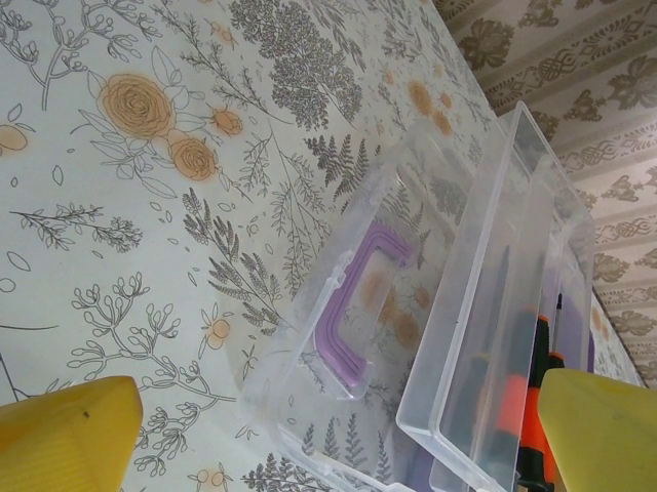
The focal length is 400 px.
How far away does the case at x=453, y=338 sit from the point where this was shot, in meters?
Approximately 0.170 m.
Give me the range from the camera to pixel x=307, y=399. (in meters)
About 0.260 m from the camera.
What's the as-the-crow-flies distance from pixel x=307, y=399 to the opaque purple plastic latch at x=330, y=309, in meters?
approx 0.063 m
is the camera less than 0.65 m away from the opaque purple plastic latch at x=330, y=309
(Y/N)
Y
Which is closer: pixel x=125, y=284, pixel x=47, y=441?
Pixel x=47, y=441, by the look of it.
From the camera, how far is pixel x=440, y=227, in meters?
Pixel x=440, y=227 sits about 0.406 m away.
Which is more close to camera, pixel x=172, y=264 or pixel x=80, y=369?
The nearer one is pixel x=80, y=369.
